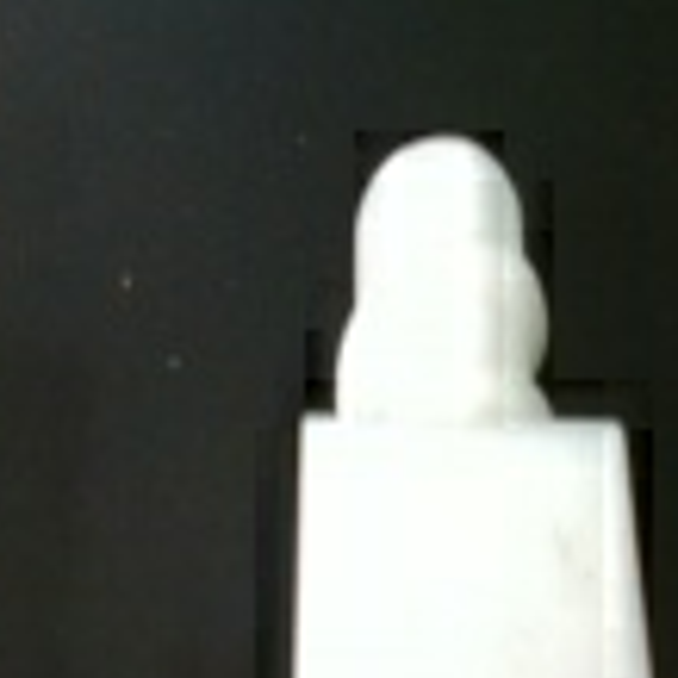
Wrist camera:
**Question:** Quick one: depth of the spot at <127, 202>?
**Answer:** Approximately 13.2 cm

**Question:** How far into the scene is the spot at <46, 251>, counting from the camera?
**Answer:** Approximately 12.9 cm

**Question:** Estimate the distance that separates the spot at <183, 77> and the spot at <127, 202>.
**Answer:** Approximately 1.5 cm

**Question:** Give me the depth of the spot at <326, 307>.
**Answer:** Approximately 12.6 cm

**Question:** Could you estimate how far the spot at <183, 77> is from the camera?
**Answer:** Approximately 14.0 cm

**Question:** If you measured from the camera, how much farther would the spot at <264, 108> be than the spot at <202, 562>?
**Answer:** Approximately 2.5 cm

